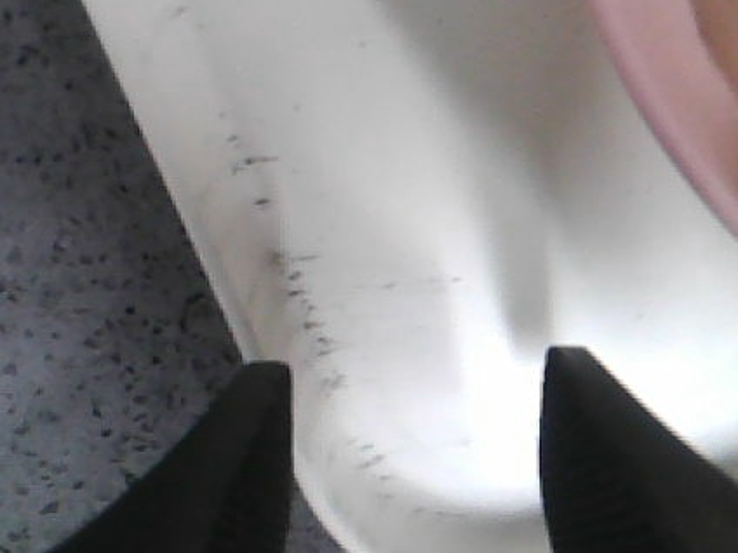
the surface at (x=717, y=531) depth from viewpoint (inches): 3.0
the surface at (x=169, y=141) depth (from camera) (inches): 5.6
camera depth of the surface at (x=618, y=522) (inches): 3.4
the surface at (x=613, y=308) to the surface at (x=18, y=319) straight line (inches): 4.2
